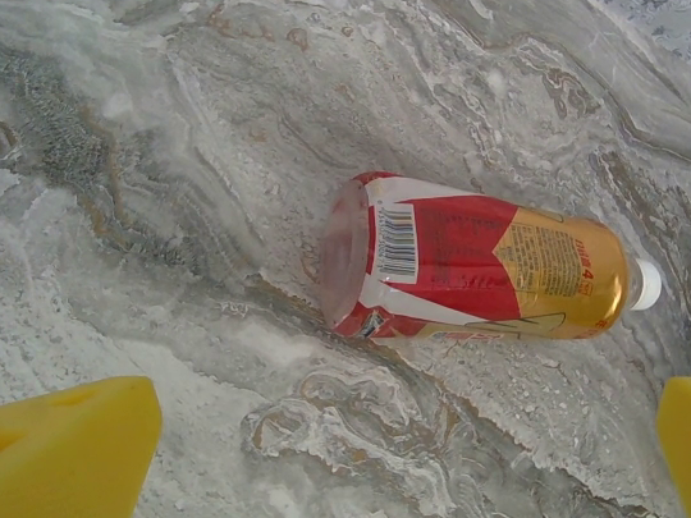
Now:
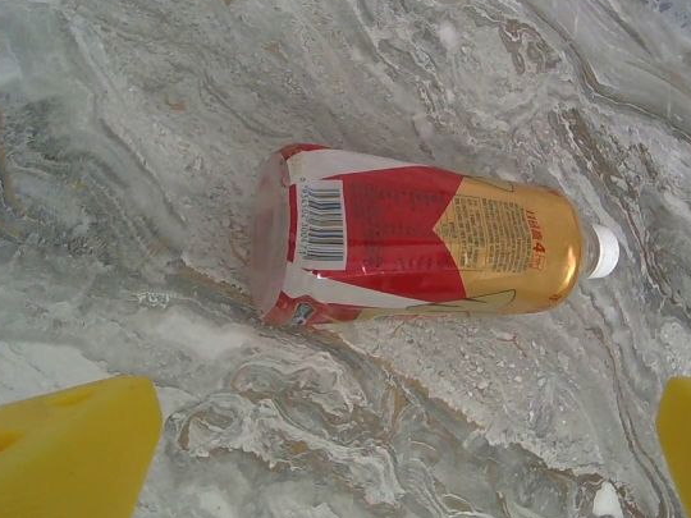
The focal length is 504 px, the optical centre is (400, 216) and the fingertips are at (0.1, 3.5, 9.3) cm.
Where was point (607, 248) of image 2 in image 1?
[650, 281]
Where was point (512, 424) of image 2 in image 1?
[557, 449]
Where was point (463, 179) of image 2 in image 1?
[518, 209]
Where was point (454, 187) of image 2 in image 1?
[511, 216]
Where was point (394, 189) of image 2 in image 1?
[458, 215]
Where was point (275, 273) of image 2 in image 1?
[352, 284]
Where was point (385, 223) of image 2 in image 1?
[451, 244]
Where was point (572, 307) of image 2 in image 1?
[614, 339]
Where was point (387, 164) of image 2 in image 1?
[451, 192]
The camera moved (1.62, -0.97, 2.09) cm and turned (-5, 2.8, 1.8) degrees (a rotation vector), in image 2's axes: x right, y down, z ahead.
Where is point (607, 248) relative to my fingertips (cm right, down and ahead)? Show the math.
Same point in image 1: (650, 281)
Lens distortion: small
With the camera's turn undone = (650, 281) rotated by (5, -2.8, -1.8) degrees = (620, 228)
Parallax in y = 228 - 248 = -20 px
Pixels from centre = 228 - 216 = 12 px
Depth = (focal length * move down - pixels from centre * move ahead) / parallax = (504 * (-0.97) - 12 * 2.09) / (-20) = (-488.88 - 25.08) / (-20) = -513.96 / (-20) = 25.7 cm
Right of the camera = (x - centre x) * depth / focal length = (607 - 400) * 25.7 / 504 = 10.6 cm
Down from the camera = (y - centre y) * depth / focal length = (248 - 216) * 25.7 / 504 = 1.6 cm
From the fingertips = (right, down, depth) - fingertips = (10.6, 1.6, 25.7) - (0.1, 3.5, 9.3) = (10.5, -1.9, 16.4) cm
Would closing now pinch that exact spot? no
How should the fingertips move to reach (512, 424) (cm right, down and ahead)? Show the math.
Same point in image 1: (557, 449)
Lens distortion: small
With the camera's turn undone = (557, 449) rotated by (5, -2.8, -1.8) degrees = (532, 390)
Parallax in y = 390 - 424 = -34 px
Pixels from centre = 390 - 216 = 174 px
Depth = (focal length * move down - pixels from centre * move ahead) / parallax = (504 * (-0.97) - 174 * 2.09) / (-34) = (-488.88 - 363.66) / (-34) = -852.54 / (-34) = 25.1 cm
Right of the camera = (x - centre x) * depth / focal length = (512 - 400) * 25.1 / 504 = 5.6 cm
Down from the camera = (y - centre y) * depth / focal length = (424 - 216) * 25.1 / 504 = 10.4 cm
From the fingertips = (right, down, depth) - fingertips = (5.6, 10.4, 25.1) - (0.1, 3.5, 9.3) = (5.5, 6.9, 15.8) cm
Would closing now pinch that exact spot? no
